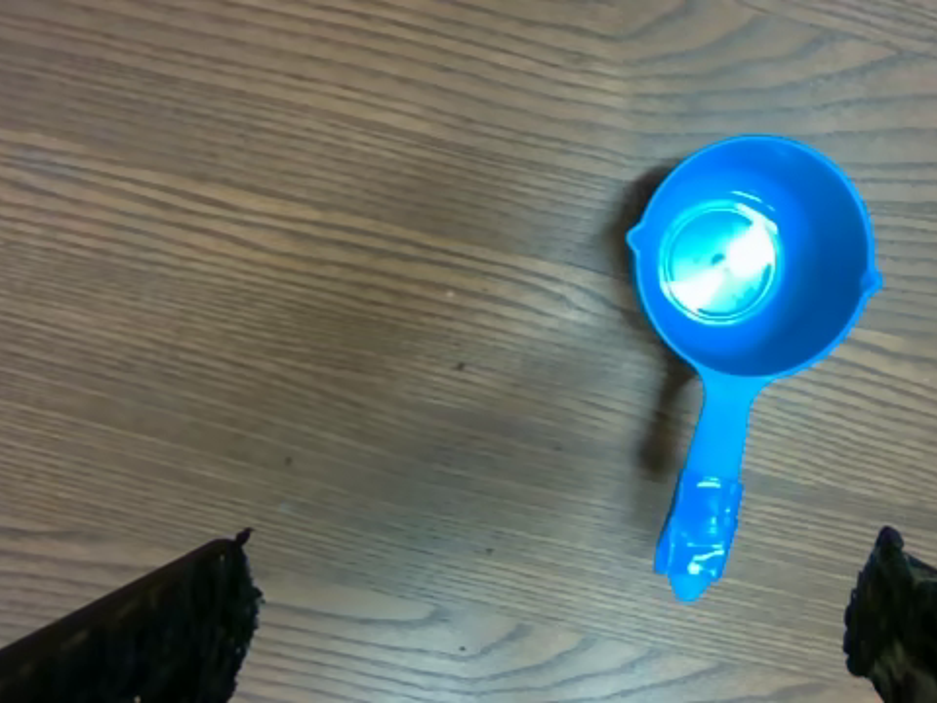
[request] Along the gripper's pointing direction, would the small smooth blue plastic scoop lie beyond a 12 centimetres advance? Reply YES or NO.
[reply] YES
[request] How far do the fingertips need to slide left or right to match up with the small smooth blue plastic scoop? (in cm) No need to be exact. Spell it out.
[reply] Right by eight centimetres
